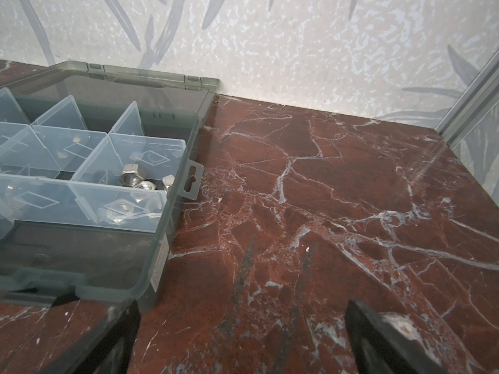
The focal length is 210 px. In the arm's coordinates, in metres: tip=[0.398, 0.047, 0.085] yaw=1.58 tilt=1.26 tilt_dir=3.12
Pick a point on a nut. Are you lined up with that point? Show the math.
Nut: pixel (134, 174)
Going straight down, the gripper lands at: (229, 347)
Offset right in the picture ≈ -0.102 m
Offset up in the picture ≈ 0.134 m
Picture right, in the arm's axes = (cos(yaw), sin(yaw)) = (cos(1.58), sin(1.58)) = (-0.009, 1.000)
Picture up, in the arm's axes = (-sin(yaw), cos(yaw)) = (-1.000, -0.009)
Move = offset right · picture right + offset up · picture up = -0.102 · (-0.009, 1.000) + 0.134 · (-1.000, -0.009) = (-0.133, -0.103) m
Goal = tip + move = (0.398, 0.047) + (-0.133, -0.103) = (0.265, -0.056) m
Distance to move = √((-0.133)² + (-0.103)²) = 0.168 m
Lined up (within 0.02 m)? 0.168 ≥ 0.02, so no
